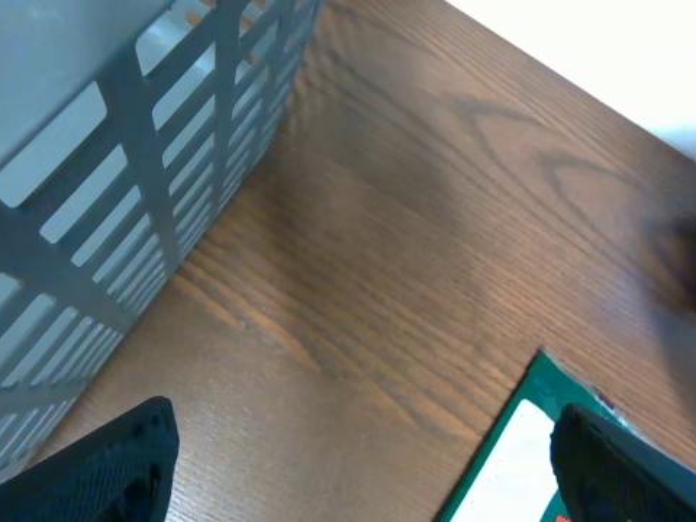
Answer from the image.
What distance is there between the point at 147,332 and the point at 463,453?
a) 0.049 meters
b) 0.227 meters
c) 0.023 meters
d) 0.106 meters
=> b
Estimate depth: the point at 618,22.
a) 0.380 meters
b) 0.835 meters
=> a
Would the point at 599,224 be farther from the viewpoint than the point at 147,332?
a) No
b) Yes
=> b
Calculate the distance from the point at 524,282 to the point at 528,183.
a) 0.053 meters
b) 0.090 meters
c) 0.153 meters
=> b
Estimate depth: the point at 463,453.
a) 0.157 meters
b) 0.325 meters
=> b
